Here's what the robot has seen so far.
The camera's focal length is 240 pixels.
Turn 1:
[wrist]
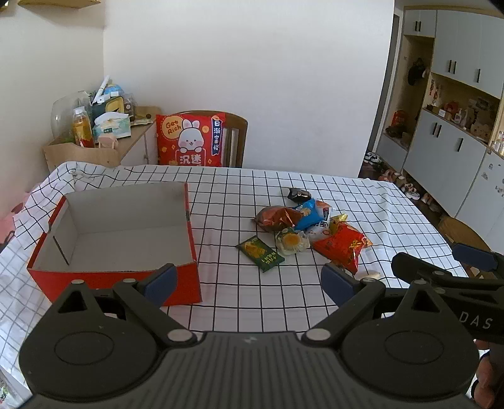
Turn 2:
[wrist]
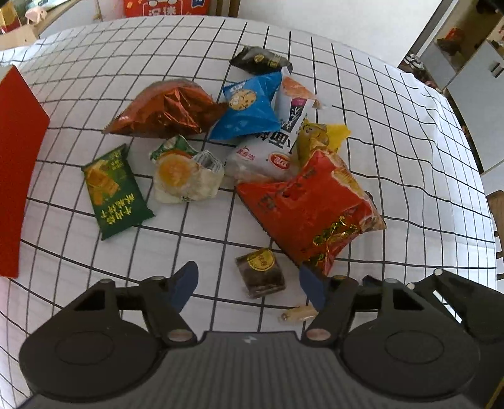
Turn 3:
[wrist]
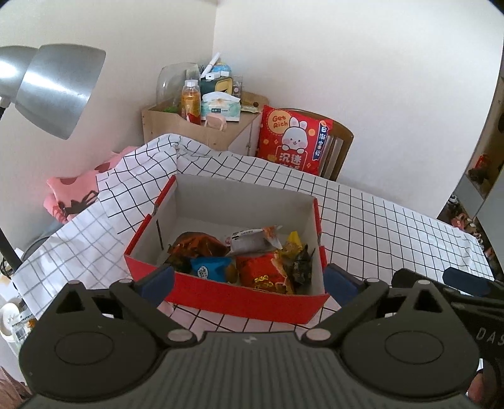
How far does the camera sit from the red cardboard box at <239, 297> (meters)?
0.293
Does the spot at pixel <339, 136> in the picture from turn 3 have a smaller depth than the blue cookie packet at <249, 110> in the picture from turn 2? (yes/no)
No
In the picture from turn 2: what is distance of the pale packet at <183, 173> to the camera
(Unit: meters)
0.172
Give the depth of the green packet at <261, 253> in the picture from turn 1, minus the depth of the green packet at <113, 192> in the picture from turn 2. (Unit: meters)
0.262
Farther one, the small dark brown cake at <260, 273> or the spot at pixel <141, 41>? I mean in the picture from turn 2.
spot at pixel <141, 41>
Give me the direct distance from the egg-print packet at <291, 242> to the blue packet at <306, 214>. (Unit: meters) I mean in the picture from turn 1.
0.084
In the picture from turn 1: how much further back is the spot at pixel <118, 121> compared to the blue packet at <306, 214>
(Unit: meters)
0.276
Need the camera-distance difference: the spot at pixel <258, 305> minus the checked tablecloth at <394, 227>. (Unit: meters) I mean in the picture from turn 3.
-0.254
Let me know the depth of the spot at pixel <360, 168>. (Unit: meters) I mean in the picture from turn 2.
0.235
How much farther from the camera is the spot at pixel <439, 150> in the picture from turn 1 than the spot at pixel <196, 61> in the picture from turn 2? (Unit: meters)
1.506
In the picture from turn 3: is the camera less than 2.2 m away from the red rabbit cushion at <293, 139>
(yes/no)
Yes
